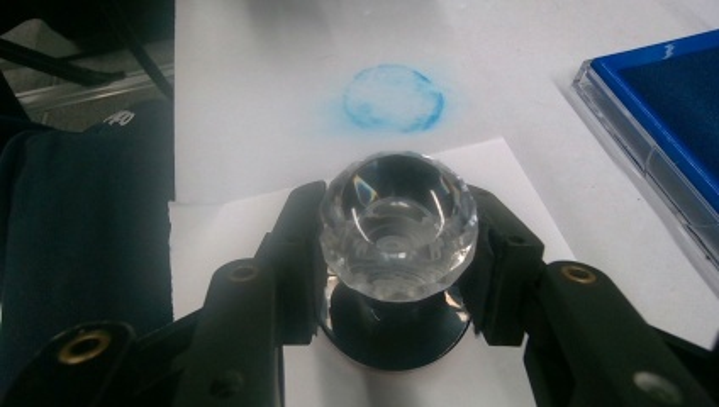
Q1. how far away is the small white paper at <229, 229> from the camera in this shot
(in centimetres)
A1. 14.8 cm

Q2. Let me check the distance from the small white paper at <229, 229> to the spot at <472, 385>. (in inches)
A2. 4.1 in

